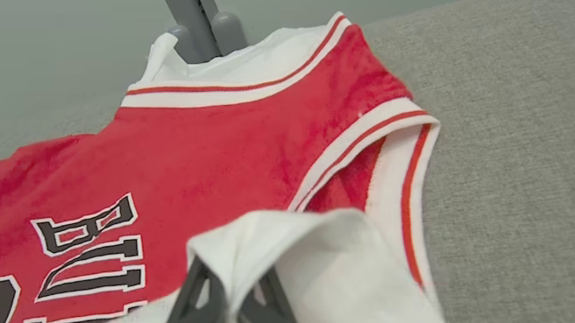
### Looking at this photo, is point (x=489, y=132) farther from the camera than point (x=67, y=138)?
no

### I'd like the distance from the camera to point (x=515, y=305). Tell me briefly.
That's 15.0 cm.

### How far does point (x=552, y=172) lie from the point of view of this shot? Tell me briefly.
Point (x=552, y=172) sits about 18.4 cm away.

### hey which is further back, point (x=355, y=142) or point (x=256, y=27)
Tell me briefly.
My answer is point (x=256, y=27).

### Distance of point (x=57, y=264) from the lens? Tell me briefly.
Somewhere near 19.9 cm.

